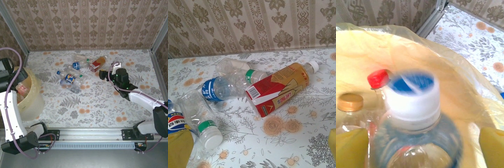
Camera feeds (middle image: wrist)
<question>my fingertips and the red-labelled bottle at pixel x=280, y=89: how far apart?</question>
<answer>197mm</answer>
